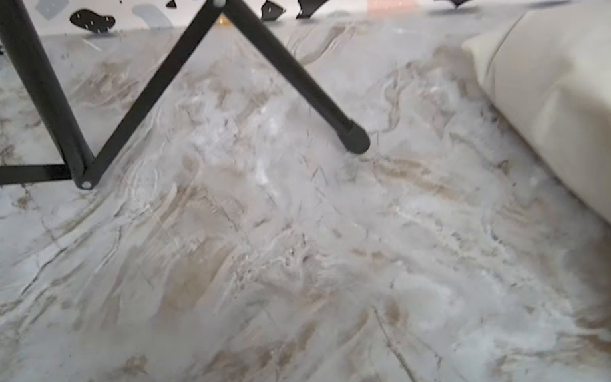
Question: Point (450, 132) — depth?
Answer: 36.0 cm.

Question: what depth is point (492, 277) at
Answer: 28.9 cm.

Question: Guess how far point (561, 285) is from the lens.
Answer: 28.8 cm.

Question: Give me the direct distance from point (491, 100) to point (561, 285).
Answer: 13.6 cm.

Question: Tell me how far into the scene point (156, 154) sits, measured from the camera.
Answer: 33.7 cm.

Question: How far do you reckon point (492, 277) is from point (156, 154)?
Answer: 24.4 cm.

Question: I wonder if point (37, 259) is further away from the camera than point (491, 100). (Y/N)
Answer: N.

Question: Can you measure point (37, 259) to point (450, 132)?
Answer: 31.1 cm.

